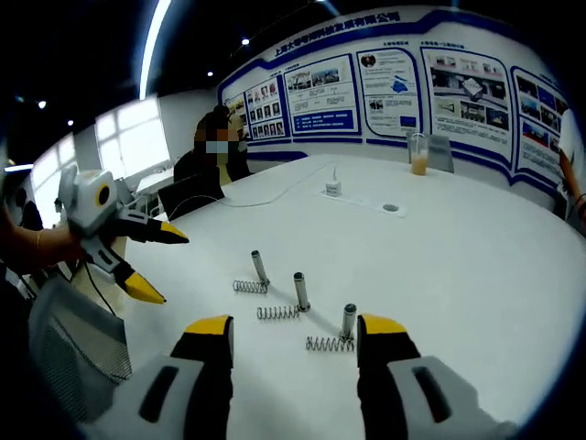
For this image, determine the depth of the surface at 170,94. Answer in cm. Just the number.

298

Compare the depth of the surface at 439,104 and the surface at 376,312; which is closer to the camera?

surface at 376,312

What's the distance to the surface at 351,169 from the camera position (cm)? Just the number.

79

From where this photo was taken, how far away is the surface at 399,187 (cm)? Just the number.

56

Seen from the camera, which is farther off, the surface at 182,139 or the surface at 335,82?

surface at 182,139

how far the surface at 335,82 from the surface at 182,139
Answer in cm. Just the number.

364

